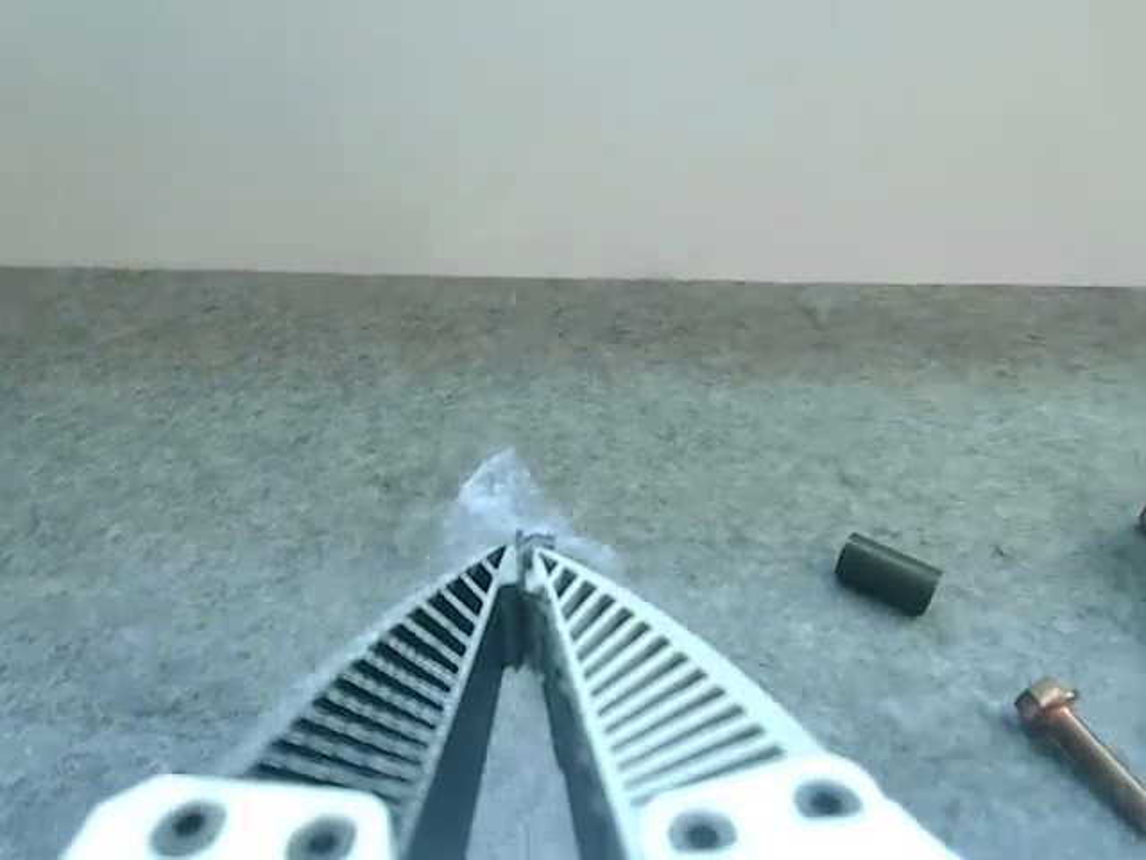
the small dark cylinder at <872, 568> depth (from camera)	29.8 cm.
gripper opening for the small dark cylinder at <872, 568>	1.8 cm.
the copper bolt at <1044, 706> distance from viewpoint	25.2 cm.
